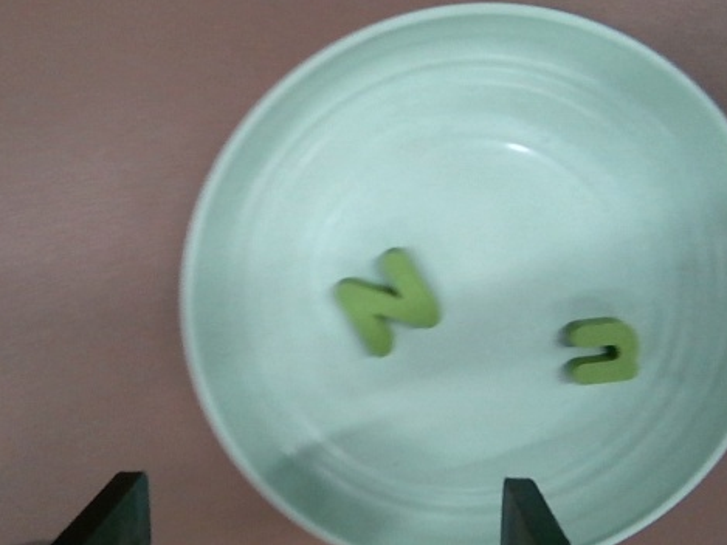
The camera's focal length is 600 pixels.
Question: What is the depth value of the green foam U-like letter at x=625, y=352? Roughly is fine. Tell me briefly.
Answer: Close to 22 centimeters.

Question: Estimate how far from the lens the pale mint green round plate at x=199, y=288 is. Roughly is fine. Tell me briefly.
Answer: Approximately 21 centimeters.

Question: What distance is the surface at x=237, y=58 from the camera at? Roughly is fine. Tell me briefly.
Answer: 22 centimeters, roughly.

